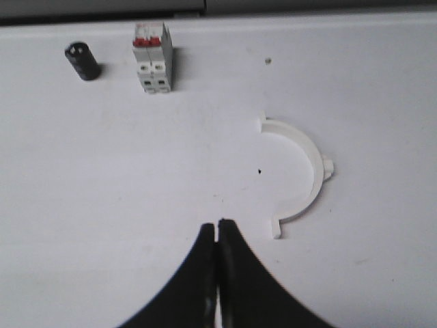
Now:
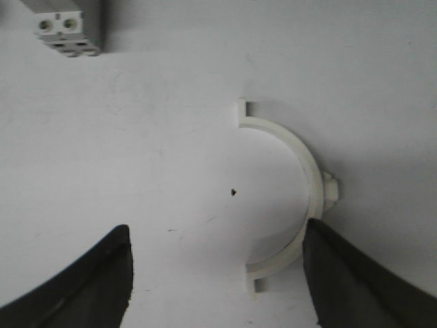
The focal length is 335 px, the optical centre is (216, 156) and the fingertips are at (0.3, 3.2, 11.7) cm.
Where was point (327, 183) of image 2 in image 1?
[324, 160]
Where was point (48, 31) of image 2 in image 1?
[145, 71]
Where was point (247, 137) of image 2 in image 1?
[267, 137]
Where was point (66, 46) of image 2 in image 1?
[151, 84]
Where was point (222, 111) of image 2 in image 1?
[249, 123]
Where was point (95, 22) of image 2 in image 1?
[169, 72]
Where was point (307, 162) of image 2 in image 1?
[310, 149]
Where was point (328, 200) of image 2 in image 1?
[326, 171]
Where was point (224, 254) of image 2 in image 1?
[254, 212]
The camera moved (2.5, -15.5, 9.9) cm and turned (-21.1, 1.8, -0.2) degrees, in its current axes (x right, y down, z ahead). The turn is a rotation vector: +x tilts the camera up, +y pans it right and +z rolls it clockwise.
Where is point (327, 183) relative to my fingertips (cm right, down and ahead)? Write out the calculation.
In image 1: (324, 160)
Lens distortion: small
Without the rotation = (324, 160) rotated by (21.1, -1.8, 0.2) degrees = (319, 32)
Shift in y = 32 − 183 = -151 px
Pixels from centre = 32 − 156 = -124 px
Depth = (focal length × move down − pixels from centre × move ahead) ÷ shift = (335 × (-15.5) − (-124) × 9.9) ÷ (-151) = (-5192.5 − (-1227.6)) ÷ (-151) = -3964.9 ÷ (-151) = 26.3 cm
Right of the camera = (x − centre x) × depth ÷ focal length = (327 − 216) × 26.3 ÷ 335 = 8.7 cm
Down from the camera = (y − centre y) × depth ÷ focal length = (183 − 156) × 26.3 ÷ 335 = 2.1 cm
From the fingertips = (right, down, depth) − fingertips = (8.7, 2.1, 26.3) − (0.3, 3.2, 11.7) = (8.4, -1.1, 14.6) cm
Between the fingers? no
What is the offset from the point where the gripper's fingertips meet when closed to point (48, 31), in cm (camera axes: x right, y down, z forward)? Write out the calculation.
In image 1: (145, 71)
Lens distortion: small
Without the rotation = (145, 71) rotated by (21.1, -1.8, 0.2) degrees = (120, -83)
Shift in y = -83 − 31 = -114 px
Pixels from centre = -83 − 156 = -239 px
Depth = (focal length × move down − pixels from centre × move ahead) ÷ shift = (335 × (-15.5) − (-239) × 9.9) ÷ (-114) = (-5192.5 − (-2366.1)) ÷ (-114) = -2826.4 ÷ (-114) = 24.8 cm
Right of the camera ≈ -12.2 cm
Down from the camera ≈ -9.0 cm
From the fingertips = (right, down, depth) − fingertips = (-12.2, -9.0, 24.8) − (0.3, 3.2, 11.7) = (-12.5, -12.2, 13.1) cm
Between the fingers? no
